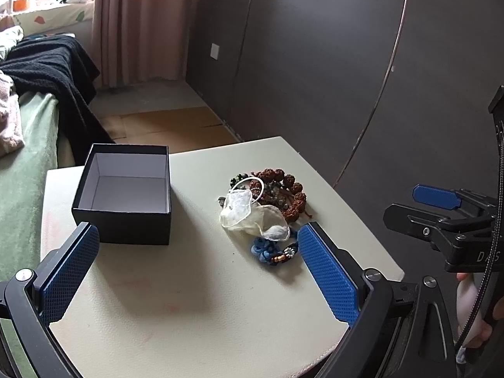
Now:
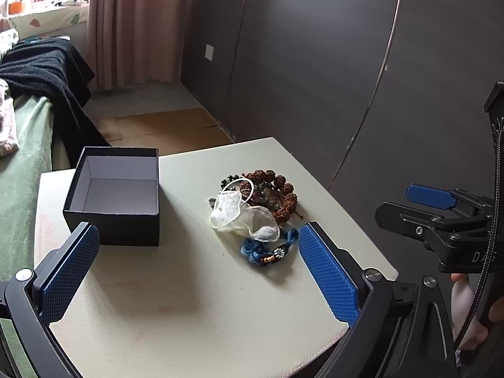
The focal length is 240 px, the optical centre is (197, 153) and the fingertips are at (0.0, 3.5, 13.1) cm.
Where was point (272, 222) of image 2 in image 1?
[283, 221]
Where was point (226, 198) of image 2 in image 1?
[236, 197]
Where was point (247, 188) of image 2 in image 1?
[257, 186]
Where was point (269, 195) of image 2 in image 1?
[278, 194]
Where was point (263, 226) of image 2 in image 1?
[273, 225]
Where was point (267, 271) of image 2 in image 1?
[277, 271]
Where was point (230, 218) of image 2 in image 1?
[241, 217]
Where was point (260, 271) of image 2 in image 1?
[270, 270]
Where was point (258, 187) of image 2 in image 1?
[268, 186]
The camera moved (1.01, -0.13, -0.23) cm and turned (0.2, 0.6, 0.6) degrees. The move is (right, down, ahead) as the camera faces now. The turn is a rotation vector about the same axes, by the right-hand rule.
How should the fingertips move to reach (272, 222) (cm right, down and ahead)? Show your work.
Same point in image 1: (283, 221)
Lens distortion: small
Corrected for the turn = (283, 221) rotated by (-0.2, -0.6, -0.6) degrees = (281, 221)
Shift in x = 281 - 272 = 9 px, too small to triangulate
Estimated depth ≈ 28.2 cm
Right of the camera ≈ 9.5 cm
Down from the camera ≈ 8.6 cm
Offset = (right, down, depth) - fingertips = (9.5, 8.6, 28.2) - (0.0, 3.5, 13.1) = (9.5, 5.1, 15.1) cm
Between the fingers? no
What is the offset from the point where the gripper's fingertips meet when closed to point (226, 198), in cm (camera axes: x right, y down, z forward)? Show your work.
Same point in image 1: (236, 197)
Lens distortion: small
Corrected for the turn = (236, 197) rotated by (-0.2, -0.6, -0.6) degrees = (234, 197)
Shift in x = 234 - 226 = 8 px, too small to triangulate
Estimated depth ≈ 30.3 cm
Right of the camera ≈ 3.8 cm
Down from the camera ≈ 5.8 cm
Offset = (right, down, depth) - fingertips = (3.8, 5.8, 30.3) - (0.0, 3.5, 13.1) = (3.8, 2.3, 17.2) cm
Between the fingers? no
